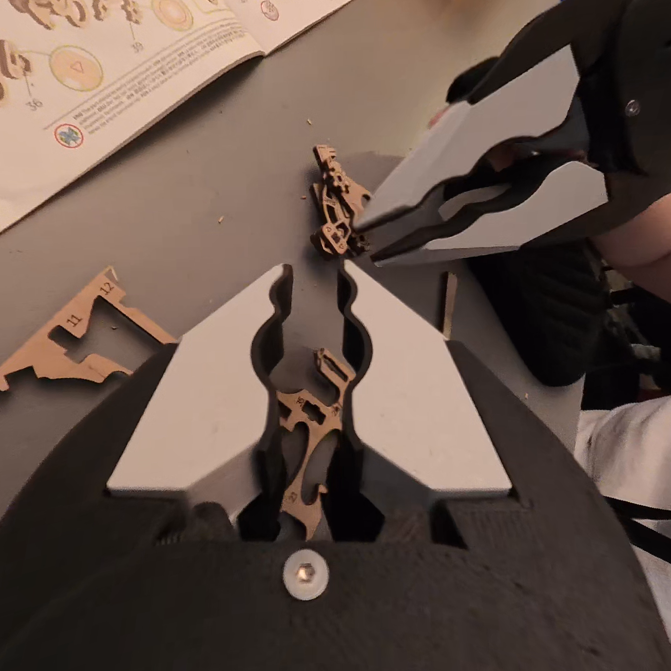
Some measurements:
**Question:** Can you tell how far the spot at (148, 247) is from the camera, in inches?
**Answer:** Roughly 5.4 inches.

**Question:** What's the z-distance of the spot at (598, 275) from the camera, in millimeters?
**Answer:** Roughly 386 millimeters.

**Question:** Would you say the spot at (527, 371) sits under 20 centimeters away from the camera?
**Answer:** Nope.

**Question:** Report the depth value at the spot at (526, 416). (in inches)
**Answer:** Roughly 3.1 inches.

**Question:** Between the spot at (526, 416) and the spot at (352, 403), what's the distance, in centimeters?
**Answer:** Roughly 3.4 centimeters.

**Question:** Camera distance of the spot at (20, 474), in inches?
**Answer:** Roughly 4.3 inches.

